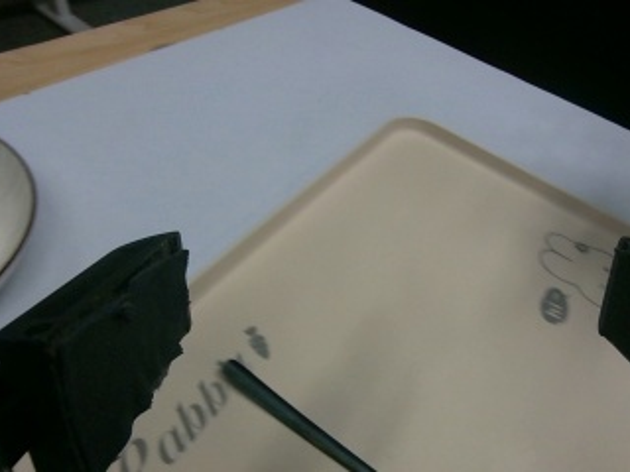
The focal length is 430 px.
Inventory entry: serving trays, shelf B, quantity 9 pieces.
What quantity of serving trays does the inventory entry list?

9 pieces

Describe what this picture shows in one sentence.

A beige tray with a rabbit drawing and dark lettering sits on a white surface, with a thin dark stick over it and dark gripper fingers at the left and right edges.

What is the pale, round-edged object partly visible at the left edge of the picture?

Part of a bowl or plate

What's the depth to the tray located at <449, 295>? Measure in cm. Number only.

26.4

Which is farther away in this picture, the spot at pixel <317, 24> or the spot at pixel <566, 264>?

spot at pixel <317, 24>

